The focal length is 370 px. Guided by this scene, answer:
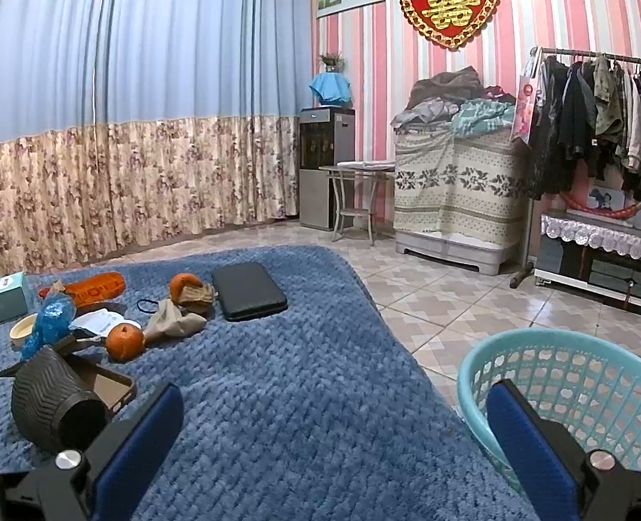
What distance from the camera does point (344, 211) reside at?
9.600 feet

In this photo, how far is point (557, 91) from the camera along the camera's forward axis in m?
1.451

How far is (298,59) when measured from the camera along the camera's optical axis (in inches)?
119.72

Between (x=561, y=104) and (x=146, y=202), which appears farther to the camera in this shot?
(x=146, y=202)

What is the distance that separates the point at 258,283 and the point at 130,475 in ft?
1.439

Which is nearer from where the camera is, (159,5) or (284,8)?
(159,5)

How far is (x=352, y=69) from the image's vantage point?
9.510 feet

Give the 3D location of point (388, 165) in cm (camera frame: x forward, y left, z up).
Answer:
(259.1, -48.7, 69.6)

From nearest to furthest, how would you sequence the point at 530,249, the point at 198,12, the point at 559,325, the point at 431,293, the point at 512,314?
the point at 559,325 < the point at 512,314 < the point at 431,293 < the point at 530,249 < the point at 198,12

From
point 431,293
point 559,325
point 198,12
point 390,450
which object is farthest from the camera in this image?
point 198,12

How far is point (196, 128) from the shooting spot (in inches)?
103.04

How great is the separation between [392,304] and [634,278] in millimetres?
1359

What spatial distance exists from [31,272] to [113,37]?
1.718m

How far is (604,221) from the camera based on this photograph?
5.387 feet

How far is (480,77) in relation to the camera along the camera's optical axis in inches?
85.13

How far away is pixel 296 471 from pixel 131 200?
264.7cm

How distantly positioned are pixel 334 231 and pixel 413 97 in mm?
1257

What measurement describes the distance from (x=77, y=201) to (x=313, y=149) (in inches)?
76.33

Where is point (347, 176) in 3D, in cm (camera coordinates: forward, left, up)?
(287.3, -21.1, 66.8)

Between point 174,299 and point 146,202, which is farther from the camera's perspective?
point 146,202

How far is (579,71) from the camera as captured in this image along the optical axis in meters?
1.371

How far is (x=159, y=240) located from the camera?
104.23 inches

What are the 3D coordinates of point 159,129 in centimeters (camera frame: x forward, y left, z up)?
(241.8, 118.9, 96.9)
